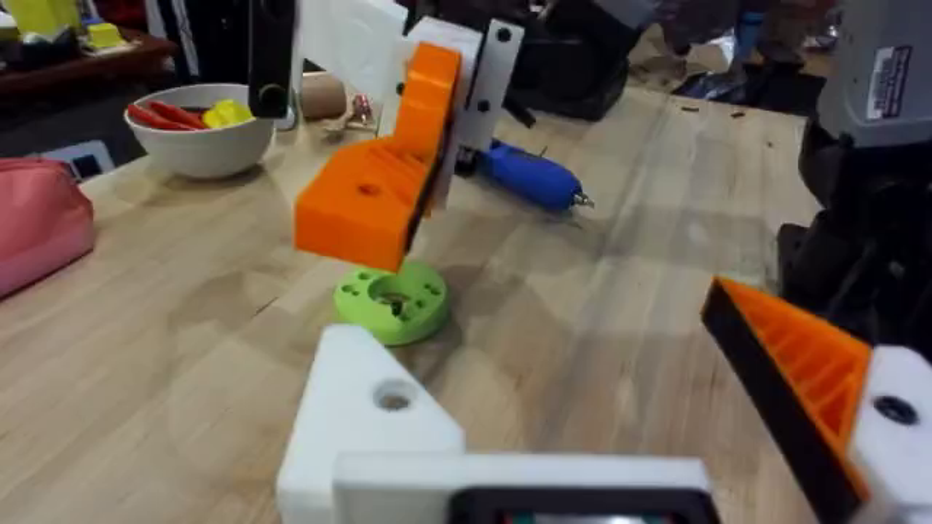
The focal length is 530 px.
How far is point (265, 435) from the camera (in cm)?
32.9
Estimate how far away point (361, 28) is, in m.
0.325
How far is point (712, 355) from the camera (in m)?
0.399
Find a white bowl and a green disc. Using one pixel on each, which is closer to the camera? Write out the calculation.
White bowl: at (211, 153), depth ≈ 54.7 cm
Green disc: at (393, 303), depth ≈ 39.8 cm
Comparison: 39.8 < 54.7
Answer: green disc
